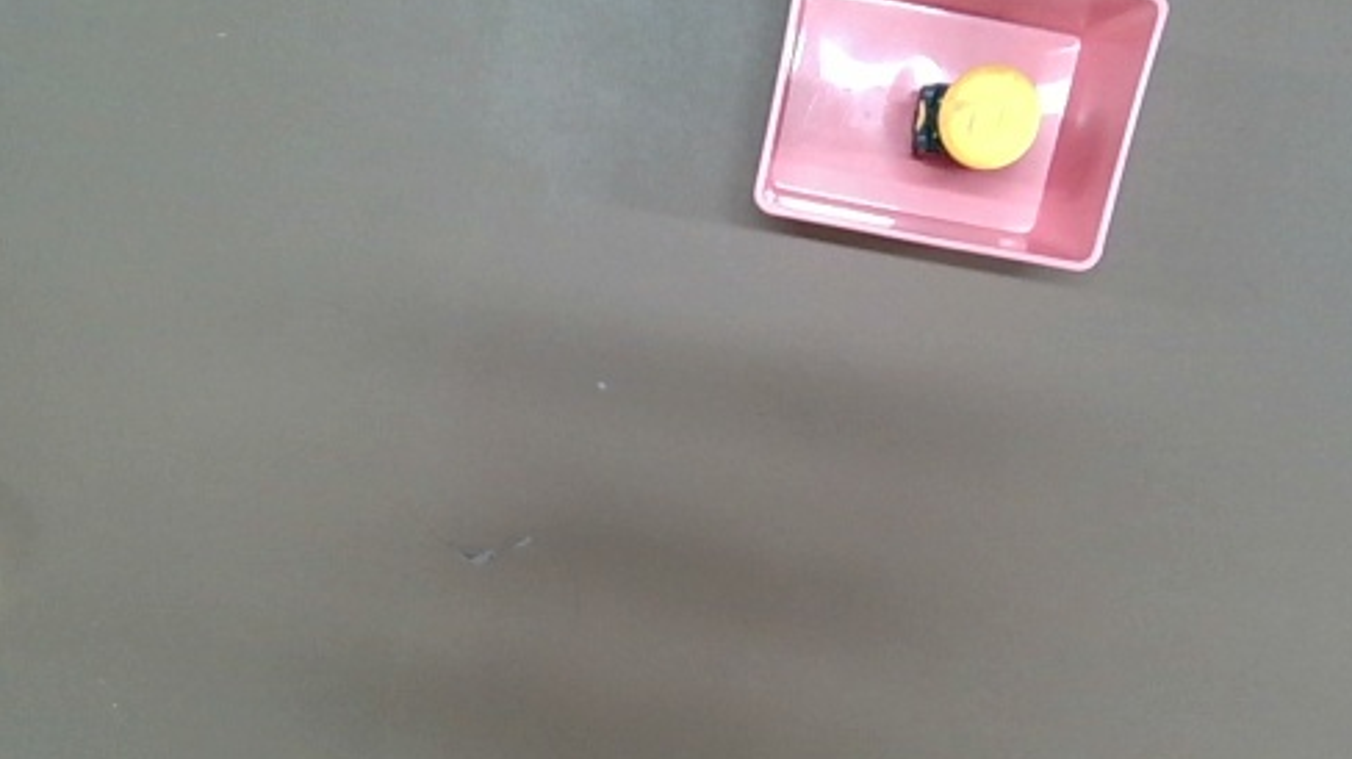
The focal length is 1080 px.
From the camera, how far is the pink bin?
approx. 0.480 m
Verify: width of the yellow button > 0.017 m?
yes
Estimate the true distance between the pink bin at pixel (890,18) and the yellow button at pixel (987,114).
approx. 0.096 m
